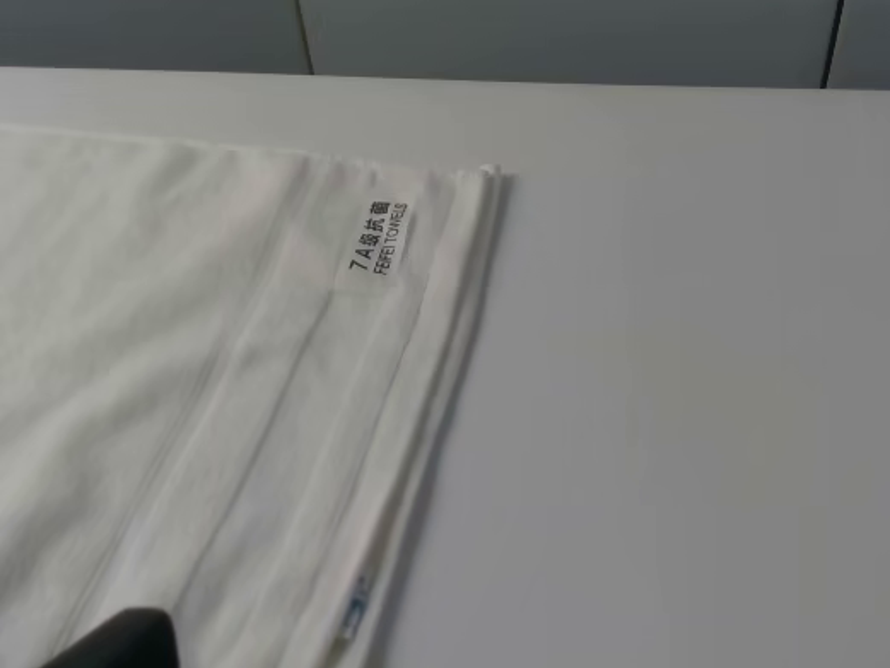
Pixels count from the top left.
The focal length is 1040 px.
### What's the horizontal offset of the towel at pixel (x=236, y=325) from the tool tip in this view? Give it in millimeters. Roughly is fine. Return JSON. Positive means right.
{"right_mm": -143}

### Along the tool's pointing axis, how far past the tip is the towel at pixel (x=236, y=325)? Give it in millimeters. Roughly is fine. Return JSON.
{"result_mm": 381}

